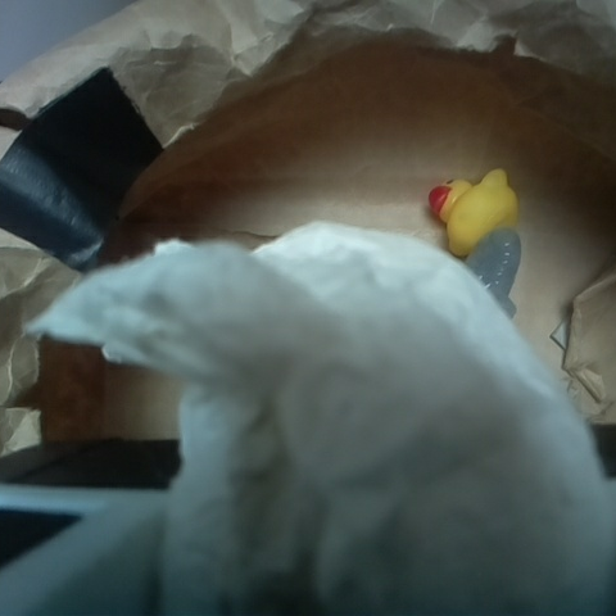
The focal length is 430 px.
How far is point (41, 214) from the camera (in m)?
0.082
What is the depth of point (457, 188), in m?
0.161
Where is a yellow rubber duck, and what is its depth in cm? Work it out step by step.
Position in the image: (474, 211)
Edges: (447, 223), (514, 192)
Apparent size = sqrt((514 - 447)^2 + (223 - 192)^2) = 74 px
Physical size ≈ 2.8 cm
Depth = focal length * physical size / apparent size = 430 * 2.8 / 74 = 16.3 cm
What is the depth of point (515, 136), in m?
0.162
